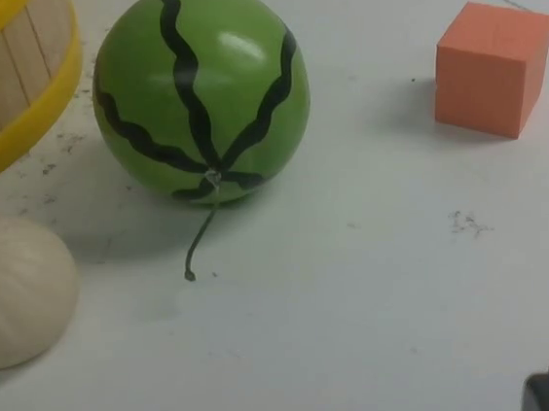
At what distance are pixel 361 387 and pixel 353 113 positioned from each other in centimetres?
13.3

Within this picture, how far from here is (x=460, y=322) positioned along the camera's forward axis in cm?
27.1

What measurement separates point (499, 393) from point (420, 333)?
0.102 feet

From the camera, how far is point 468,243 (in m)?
0.295

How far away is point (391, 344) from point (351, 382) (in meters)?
0.018

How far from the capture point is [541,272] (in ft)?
0.924

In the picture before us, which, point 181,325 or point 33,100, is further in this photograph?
point 33,100

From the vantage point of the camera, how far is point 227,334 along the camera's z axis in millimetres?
278

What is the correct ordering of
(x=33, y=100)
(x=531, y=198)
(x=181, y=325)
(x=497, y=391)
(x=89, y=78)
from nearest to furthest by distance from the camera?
1. (x=497, y=391)
2. (x=181, y=325)
3. (x=531, y=198)
4. (x=33, y=100)
5. (x=89, y=78)

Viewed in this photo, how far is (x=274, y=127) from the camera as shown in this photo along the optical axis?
28.9 cm

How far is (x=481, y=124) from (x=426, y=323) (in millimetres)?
97

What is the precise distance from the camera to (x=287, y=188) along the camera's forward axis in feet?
1.070

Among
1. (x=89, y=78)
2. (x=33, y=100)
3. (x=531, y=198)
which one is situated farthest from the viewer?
(x=89, y=78)

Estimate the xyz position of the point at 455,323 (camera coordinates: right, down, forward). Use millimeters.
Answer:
(56, 37, 271)

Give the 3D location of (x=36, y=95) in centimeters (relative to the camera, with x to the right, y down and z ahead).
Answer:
(-9.5, -4.4, 35.9)

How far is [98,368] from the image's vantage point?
0.900 feet

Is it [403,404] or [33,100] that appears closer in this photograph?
[403,404]

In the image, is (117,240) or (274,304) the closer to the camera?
(274,304)

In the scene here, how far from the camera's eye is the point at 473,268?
28.6 centimetres

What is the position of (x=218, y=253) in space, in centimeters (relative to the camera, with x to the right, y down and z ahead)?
(-1.9, 1.7, 30.6)

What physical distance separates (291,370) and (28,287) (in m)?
0.082

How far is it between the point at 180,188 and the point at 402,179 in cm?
8.2

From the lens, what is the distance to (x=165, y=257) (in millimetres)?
306
